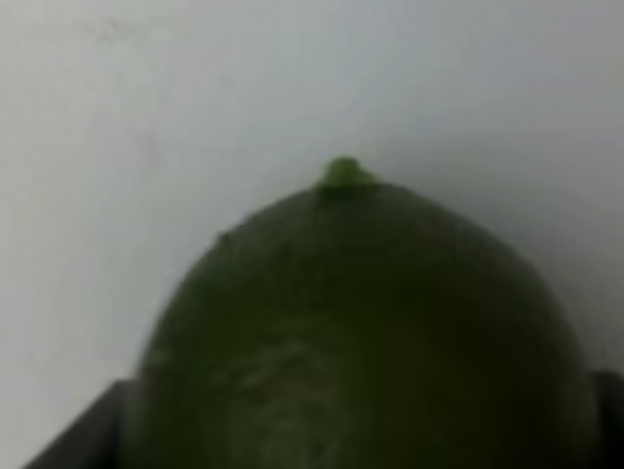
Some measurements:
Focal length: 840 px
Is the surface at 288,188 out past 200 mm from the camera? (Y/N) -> N
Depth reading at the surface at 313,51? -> 125 mm
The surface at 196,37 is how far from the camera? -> 126 mm
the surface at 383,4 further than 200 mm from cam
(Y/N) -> N
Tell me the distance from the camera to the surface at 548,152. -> 127 mm
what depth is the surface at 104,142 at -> 132 mm
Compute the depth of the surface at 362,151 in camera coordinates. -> 129 mm
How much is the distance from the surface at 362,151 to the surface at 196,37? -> 30 mm
